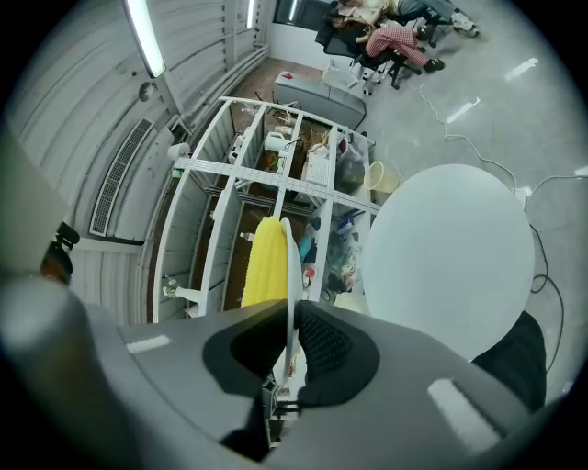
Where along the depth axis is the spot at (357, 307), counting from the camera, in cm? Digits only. 79
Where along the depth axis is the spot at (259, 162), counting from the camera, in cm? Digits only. 173
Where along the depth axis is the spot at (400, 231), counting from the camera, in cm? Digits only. 36
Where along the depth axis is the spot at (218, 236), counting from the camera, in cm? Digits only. 94
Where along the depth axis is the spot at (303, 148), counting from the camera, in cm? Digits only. 163
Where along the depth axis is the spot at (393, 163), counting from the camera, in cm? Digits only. 114
